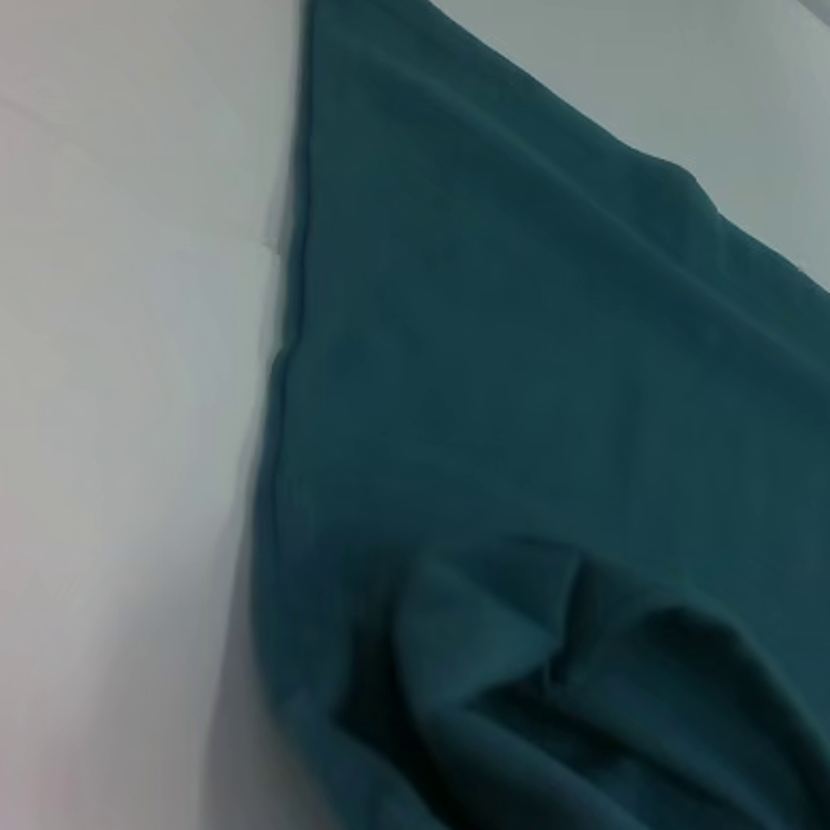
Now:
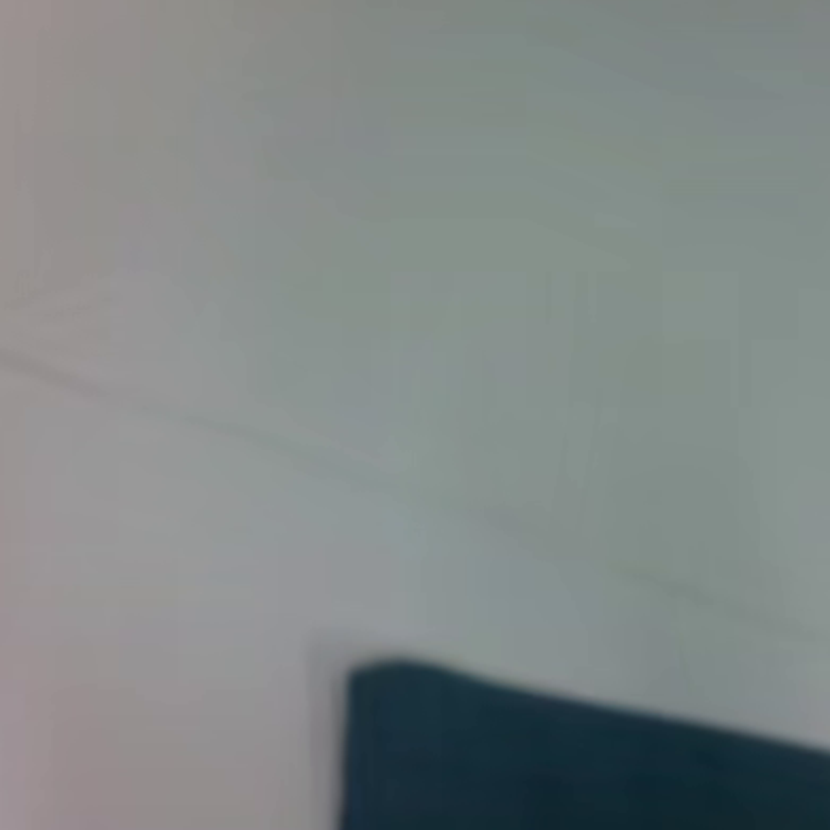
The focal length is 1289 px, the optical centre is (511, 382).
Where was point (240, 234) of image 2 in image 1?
[224, 64]
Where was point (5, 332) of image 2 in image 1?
[17, 92]
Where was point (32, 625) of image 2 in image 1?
[55, 344]
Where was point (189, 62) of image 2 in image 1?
out of view
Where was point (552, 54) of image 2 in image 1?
out of view
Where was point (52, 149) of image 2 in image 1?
out of view
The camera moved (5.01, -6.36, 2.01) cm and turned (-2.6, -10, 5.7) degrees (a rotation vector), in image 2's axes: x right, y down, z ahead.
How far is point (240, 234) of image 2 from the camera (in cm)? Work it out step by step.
In image 1: (224, 64)
Lens distortion: small
With the camera's turn undone = (224, 64) rotated by (2.6, 10, -5.7) degrees = (419, 29)
Shift in y = 29 - 234 = -205 px
Pixels from centre = 29 - 382 = -353 px
Depth = (focal length * move down - pixels from centre * move ahead) / shift = (1289 * (-6.36) - (-353) * 2.01) / (-205) = (-8198.04 - (-709.53)) / (-205) = -7488.51 / (-205) = 36.5 cm
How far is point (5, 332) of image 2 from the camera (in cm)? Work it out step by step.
In image 1: (17, 92)
Lens distortion: small
With the camera's turn undone = (17, 92) rotated by (2.6, 10, -5.7) degrees = (230, 84)
Shift in y = 84 - 332 = -248 px
Pixels from centre = 84 - 382 = -298 px
Depth = (focal length * move down - pixels from centre * move ahead) / shift = (1289 * (-6.36) - (-298) * 2.01) / (-248) = (-8198.04 - (-598.98)) / (-248) = -7599.06 / (-248) = 30.6 cm
